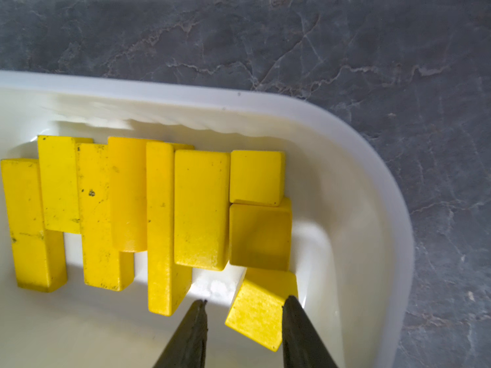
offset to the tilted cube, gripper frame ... 7 millimeters right / 17 millimeters down / 11 millimeters forward.
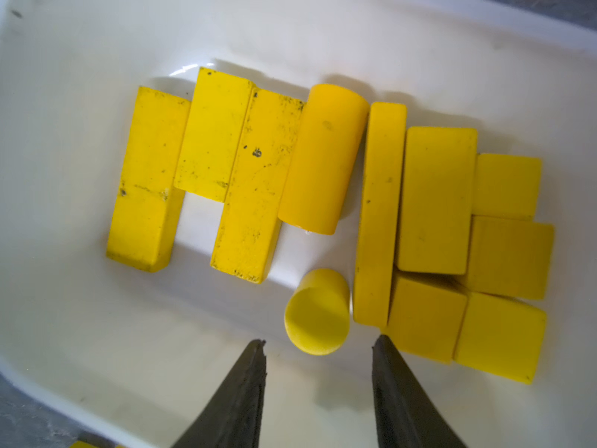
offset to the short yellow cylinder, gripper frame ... 0 millimeters right / 1 millimeter up / 20 millimeters forward.
